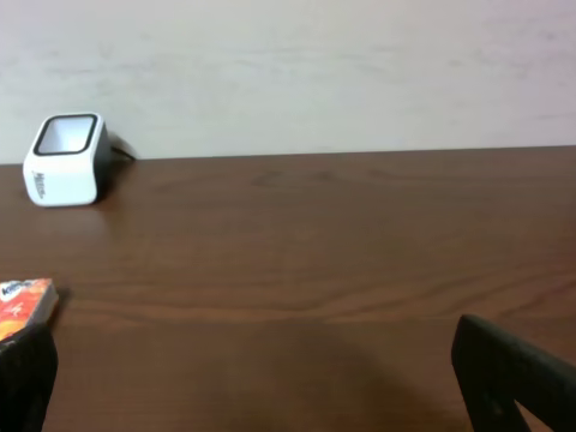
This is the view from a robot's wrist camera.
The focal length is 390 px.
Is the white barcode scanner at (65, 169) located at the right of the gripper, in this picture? no
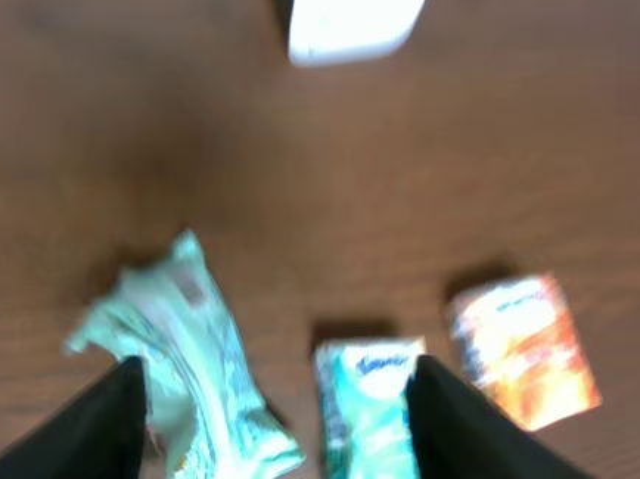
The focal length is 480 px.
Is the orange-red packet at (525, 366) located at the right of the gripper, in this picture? yes
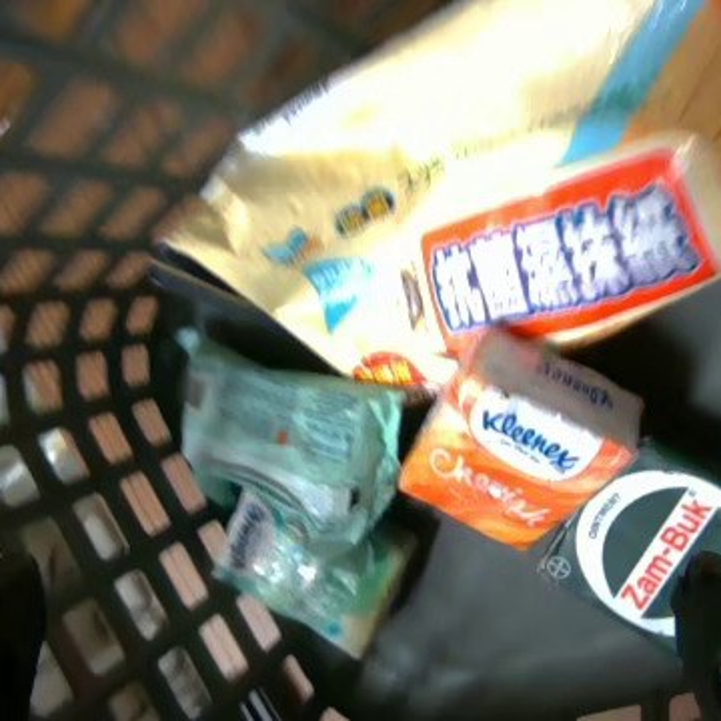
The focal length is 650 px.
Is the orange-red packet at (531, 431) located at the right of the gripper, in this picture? yes
